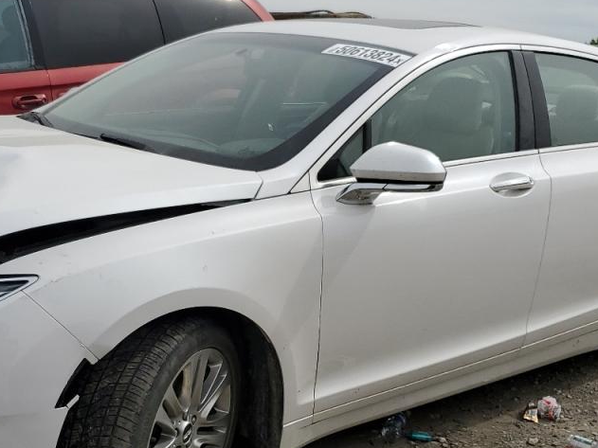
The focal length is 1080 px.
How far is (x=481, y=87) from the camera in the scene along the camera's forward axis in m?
4.29

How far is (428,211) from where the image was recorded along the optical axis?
12.6 ft

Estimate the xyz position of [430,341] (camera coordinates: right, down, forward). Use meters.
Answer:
(0.48, 0.43, 3.97)

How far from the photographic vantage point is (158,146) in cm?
376

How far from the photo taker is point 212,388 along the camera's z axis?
3.32m

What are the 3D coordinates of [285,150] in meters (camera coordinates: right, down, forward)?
(-0.05, -0.24, 3.62)

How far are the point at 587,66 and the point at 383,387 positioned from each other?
193cm

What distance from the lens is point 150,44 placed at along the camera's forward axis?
24.1ft

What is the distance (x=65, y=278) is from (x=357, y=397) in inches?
52.1

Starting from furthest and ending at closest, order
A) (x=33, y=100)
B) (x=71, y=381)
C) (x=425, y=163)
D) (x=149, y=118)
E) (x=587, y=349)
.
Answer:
(x=33, y=100) > (x=587, y=349) > (x=149, y=118) > (x=425, y=163) > (x=71, y=381)

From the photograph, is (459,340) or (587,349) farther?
(587,349)

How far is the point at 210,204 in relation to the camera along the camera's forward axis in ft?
10.9

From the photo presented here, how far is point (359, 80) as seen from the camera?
154 inches

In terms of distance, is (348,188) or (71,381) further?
(348,188)

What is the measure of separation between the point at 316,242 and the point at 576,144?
1662mm

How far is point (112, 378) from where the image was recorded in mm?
2981

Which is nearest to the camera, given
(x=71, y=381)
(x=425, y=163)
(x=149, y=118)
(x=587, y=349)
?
(x=71, y=381)

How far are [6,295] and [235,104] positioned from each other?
1474 millimetres

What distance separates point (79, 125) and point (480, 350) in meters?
1.78

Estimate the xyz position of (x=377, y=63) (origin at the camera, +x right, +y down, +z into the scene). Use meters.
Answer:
(0.28, -0.58, 3.99)

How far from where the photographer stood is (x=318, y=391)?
3.60m

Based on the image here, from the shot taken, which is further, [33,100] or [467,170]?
[33,100]

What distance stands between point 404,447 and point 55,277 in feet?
6.26
